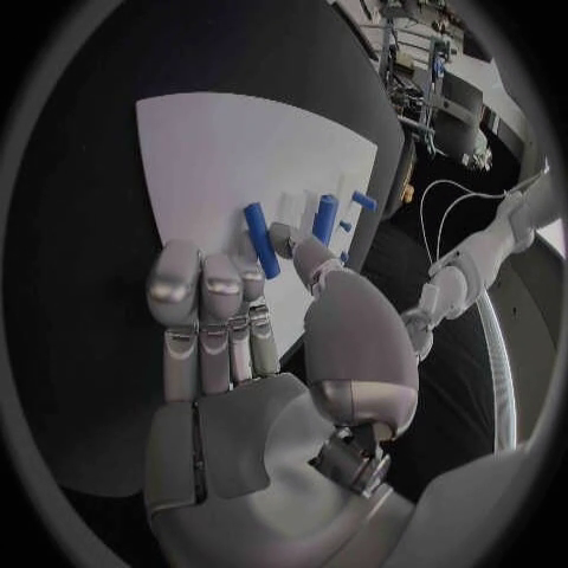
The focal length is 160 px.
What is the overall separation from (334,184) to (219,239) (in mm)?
163

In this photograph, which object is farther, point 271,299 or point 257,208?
point 271,299

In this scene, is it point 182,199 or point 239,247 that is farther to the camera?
point 239,247

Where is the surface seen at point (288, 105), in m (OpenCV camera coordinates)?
(0.007, -0.114, 0.097)

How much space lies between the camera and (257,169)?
4.36 inches

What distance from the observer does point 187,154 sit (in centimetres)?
7.2

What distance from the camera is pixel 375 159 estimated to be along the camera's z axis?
274 millimetres

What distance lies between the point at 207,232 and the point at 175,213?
0.03 meters

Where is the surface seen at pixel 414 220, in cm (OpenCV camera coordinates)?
(242.1, -89.5, 214.5)

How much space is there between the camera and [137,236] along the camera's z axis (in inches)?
2.90

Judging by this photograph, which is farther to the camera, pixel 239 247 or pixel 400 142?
pixel 400 142

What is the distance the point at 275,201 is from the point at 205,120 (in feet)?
0.27

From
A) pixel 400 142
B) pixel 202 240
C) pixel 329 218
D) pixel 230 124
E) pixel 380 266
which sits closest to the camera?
pixel 230 124

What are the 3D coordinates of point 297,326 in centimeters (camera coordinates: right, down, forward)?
(4.1, 7.6, 34.6)

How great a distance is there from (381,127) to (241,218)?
34.5 cm

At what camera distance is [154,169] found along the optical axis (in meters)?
0.06

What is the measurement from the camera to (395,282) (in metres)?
1.35

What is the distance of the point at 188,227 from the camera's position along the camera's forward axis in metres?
0.10

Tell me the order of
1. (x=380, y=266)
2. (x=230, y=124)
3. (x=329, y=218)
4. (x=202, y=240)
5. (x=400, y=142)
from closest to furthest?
(x=230, y=124), (x=202, y=240), (x=329, y=218), (x=400, y=142), (x=380, y=266)

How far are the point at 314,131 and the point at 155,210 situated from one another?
0.481ft

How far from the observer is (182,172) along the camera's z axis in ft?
0.25

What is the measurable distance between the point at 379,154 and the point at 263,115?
1.110 ft

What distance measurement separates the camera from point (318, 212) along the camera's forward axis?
16.5cm
